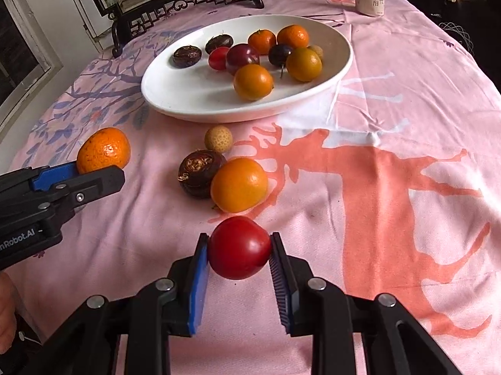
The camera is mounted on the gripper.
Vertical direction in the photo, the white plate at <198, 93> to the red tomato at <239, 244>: down.
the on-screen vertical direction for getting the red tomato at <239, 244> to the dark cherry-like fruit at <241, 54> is up
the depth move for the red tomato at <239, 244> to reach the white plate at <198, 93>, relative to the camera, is farther
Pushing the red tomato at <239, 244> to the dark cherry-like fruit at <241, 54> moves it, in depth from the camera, farther
